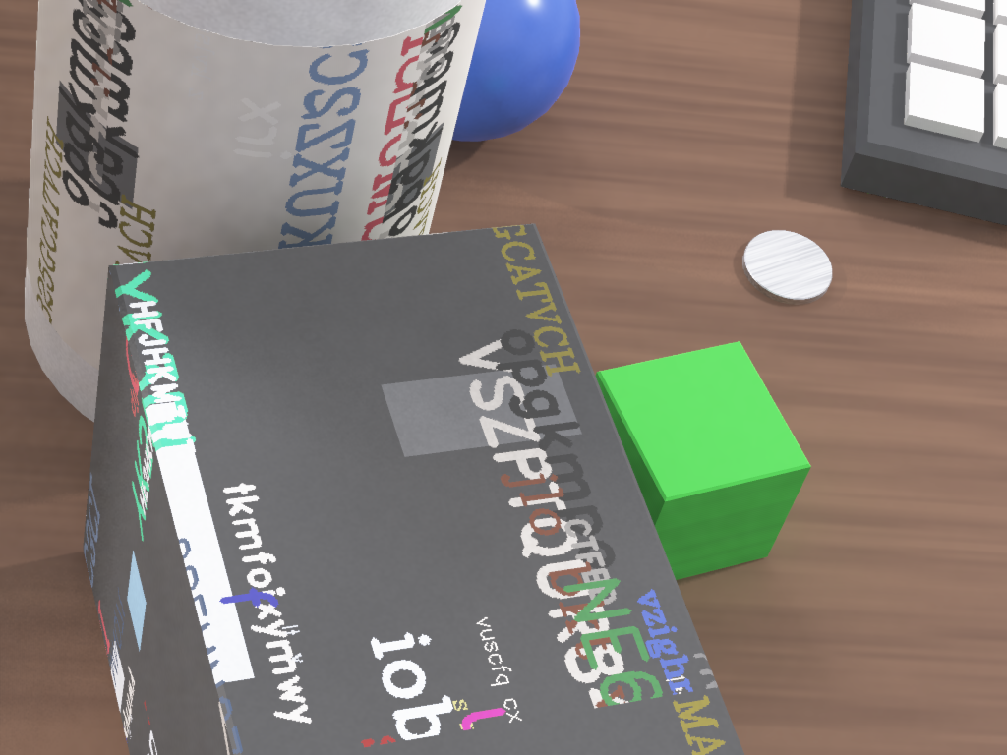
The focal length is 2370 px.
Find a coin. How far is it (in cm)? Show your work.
Position in the image: (787, 267)
Edges: (745, 250), (829, 284)
Size in the image = sqrt((829 - 745)^2 + (284 - 250)^2) = 91 px
Actual size ≈ 1.8 cm
Distance from the camera = focal length * actual size / size in the image = 2370 * 1.8 / 91 = 46.9 cm
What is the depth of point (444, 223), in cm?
46.5
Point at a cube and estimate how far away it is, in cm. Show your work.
Position in the image: (706, 454)
Edges: (677, 355), (757, 558)
Size in the image = sqrt((757 - 677)^2 + (558 - 355)^2) = 218 px
Actual size ≈ 4.0 cm
Distance from the camera = focal length * actual size / size in the image = 2370 * 4.0 / 218 = 43.5 cm
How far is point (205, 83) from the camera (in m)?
0.35
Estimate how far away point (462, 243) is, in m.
0.36
